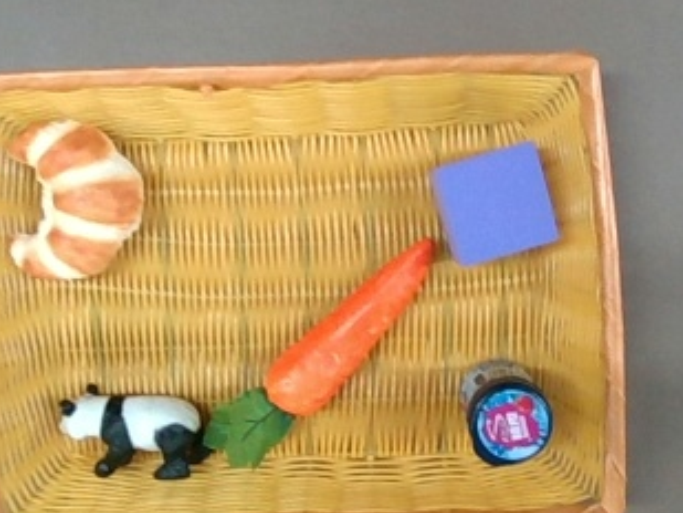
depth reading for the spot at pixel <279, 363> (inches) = 21.4
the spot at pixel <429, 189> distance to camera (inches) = 22.1
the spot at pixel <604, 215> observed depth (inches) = 19.4
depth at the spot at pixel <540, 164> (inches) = 21.2
